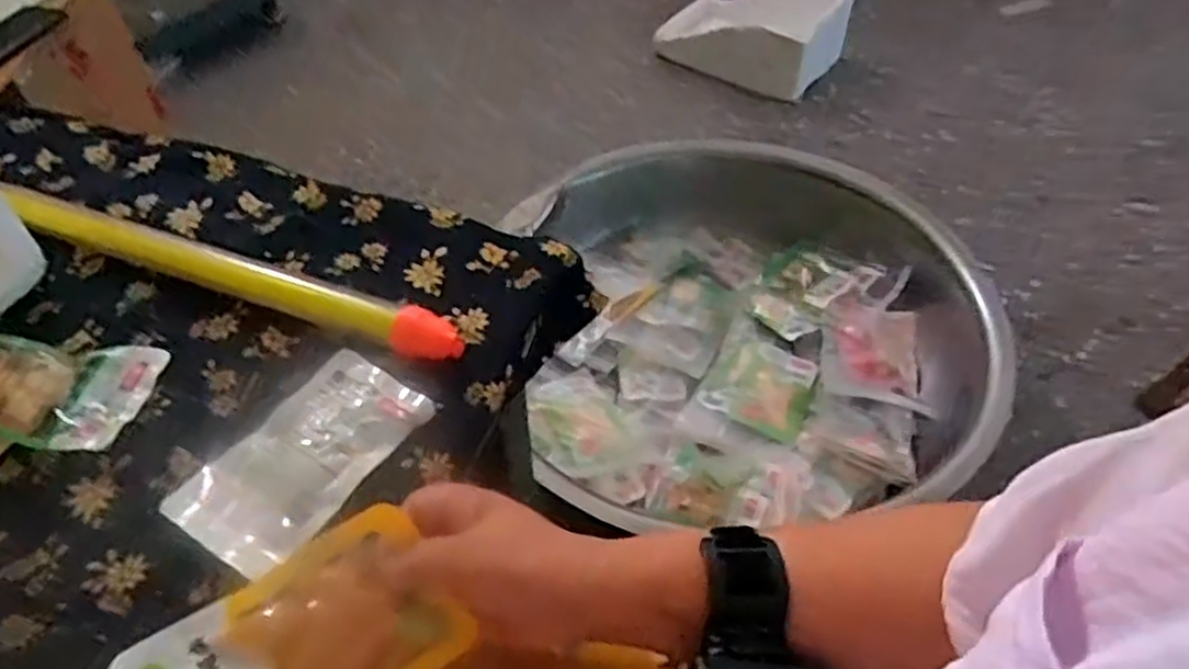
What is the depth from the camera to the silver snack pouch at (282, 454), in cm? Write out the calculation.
Opposite edges: (203, 548), (399, 381)
Real span across the view ≈ 14.7 cm
Span in the image = √((399 − 203)² + (548 − 381)²) = 257 px
Focal length ≈ 780 px
Distance = focal length × real span / span in the image = 780 × 14.7 / 257 = 44.6 cm
